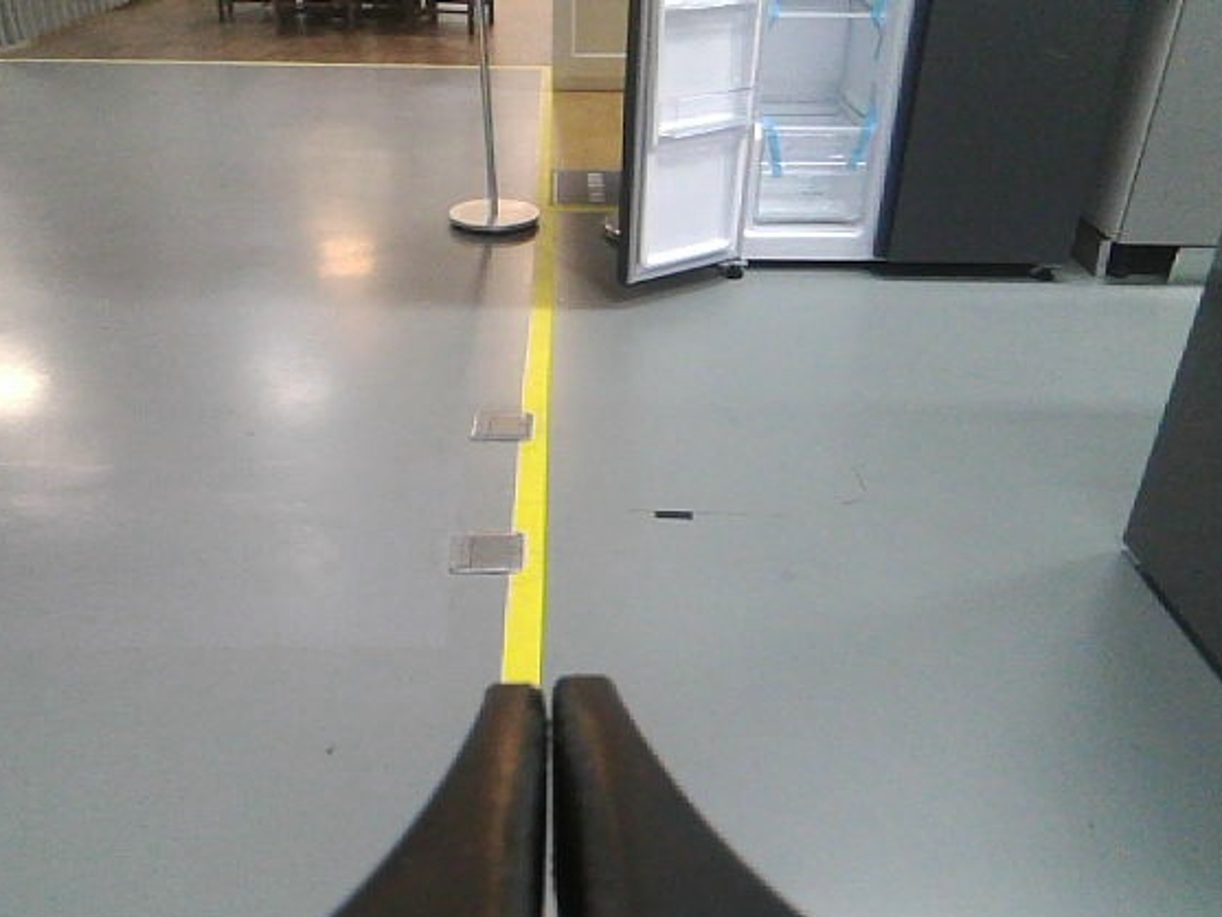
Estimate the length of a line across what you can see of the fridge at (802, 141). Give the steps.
True size ≈ 117.1 cm
Edges: (624, 141), (1098, 141)
Size in pixels = 1098 - 624 = 474 px
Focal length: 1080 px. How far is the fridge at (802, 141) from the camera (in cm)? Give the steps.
Depth = focal length × true size / size in pixels = 1080 × 117.1 / 474 = 266.8 cm
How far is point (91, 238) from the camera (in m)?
3.118
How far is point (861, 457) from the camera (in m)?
1.996
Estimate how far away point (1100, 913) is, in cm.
114.7
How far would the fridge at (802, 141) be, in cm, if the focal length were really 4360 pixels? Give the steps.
Depth = focal length × true size / size in pixels = 4360 × 117.1 / 474 = 1077.1 cm
